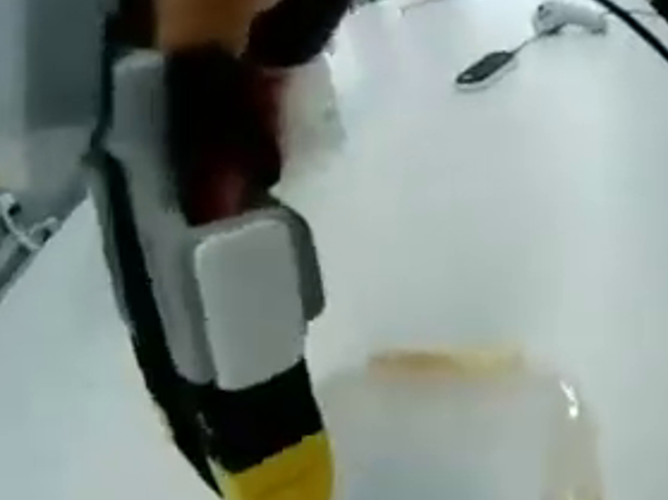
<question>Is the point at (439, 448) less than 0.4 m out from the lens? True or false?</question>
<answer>True.</answer>
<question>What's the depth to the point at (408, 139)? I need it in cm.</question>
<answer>53.5 cm.</answer>
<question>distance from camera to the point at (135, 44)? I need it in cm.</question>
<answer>8.9 cm.</answer>
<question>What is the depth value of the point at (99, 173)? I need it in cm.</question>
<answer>13.9 cm.</answer>
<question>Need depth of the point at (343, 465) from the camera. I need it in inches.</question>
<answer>9.9 in.</answer>
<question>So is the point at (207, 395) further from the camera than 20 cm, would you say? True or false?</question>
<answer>False.</answer>
